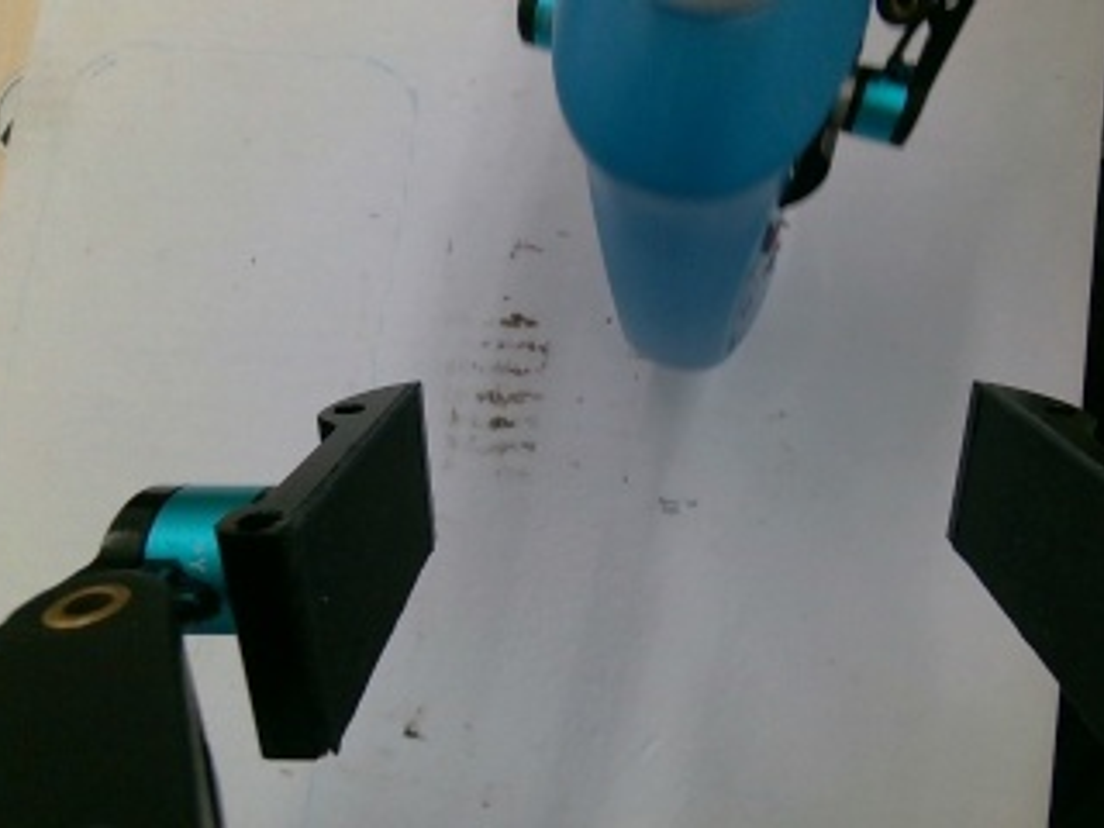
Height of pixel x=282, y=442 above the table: 0.0 centimeters
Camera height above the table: 32.0 centimeters
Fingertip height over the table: 20.6 centimeters
